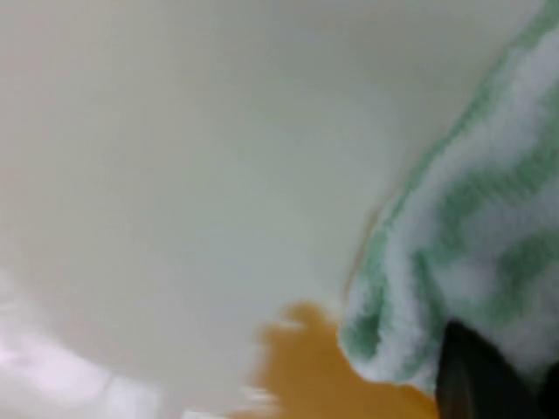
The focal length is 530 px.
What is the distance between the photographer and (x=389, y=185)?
120 millimetres

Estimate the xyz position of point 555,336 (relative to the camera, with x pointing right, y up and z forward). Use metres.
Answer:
(0.054, -0.023, 0.101)

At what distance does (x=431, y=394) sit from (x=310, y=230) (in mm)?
50

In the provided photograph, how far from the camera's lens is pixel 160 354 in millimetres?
142

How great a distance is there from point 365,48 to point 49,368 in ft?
0.39

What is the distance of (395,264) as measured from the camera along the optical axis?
0.12 m

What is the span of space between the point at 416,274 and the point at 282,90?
50 mm

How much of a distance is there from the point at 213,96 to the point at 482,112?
5.8cm

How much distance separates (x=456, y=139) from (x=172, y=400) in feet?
0.33

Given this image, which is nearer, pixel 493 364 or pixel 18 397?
pixel 493 364

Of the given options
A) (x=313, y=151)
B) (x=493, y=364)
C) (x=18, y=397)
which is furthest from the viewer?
(x=18, y=397)

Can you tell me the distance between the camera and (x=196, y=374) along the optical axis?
0.463 ft

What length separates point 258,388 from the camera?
14.1 cm

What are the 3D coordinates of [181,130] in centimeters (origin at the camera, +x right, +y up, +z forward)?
(-2.1, 2.0, 12.2)

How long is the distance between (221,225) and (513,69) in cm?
7.2

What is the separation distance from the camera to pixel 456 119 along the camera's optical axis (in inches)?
4.50

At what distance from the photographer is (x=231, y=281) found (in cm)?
13.2

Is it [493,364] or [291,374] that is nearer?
[493,364]

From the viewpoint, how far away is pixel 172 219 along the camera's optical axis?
129 millimetres

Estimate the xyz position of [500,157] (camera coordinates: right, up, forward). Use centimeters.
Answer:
(4.7, 1.2, 11.0)

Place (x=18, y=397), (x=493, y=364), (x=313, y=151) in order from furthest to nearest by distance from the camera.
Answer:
(x=18, y=397), (x=313, y=151), (x=493, y=364)

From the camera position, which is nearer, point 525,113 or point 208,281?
point 525,113

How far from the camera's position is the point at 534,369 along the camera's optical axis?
3.82 inches
